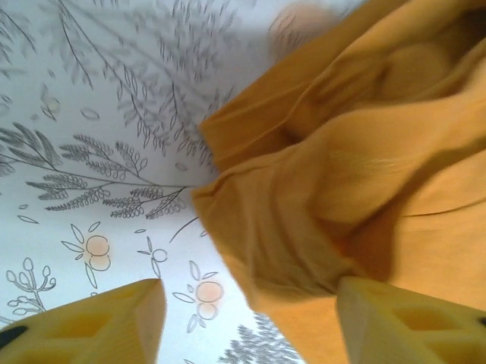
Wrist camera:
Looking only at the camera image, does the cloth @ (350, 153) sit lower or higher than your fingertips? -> higher
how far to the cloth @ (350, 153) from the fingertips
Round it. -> 2 in
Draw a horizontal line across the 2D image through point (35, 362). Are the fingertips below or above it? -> above
